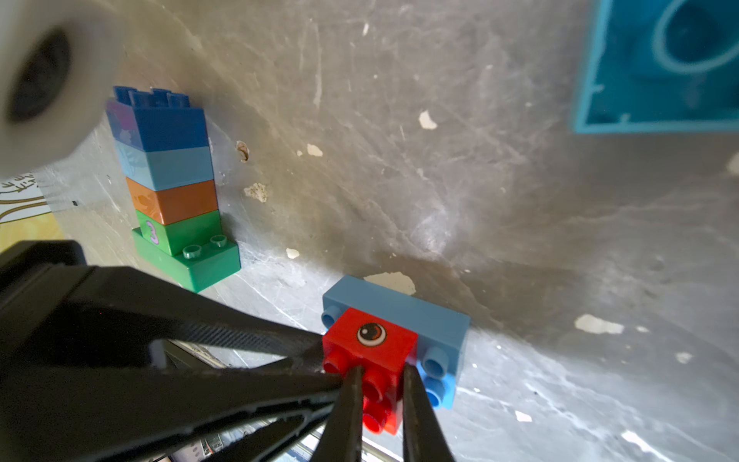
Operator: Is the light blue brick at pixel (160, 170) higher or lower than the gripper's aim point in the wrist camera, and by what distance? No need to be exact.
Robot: Up by 0.06 meters
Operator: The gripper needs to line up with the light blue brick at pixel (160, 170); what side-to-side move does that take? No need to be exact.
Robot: Left by 0.11 meters
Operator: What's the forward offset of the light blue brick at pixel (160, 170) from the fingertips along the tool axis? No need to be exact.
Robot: 0.06 meters
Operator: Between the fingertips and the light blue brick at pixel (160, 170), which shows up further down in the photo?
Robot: The fingertips
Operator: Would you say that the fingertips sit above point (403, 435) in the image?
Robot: Yes
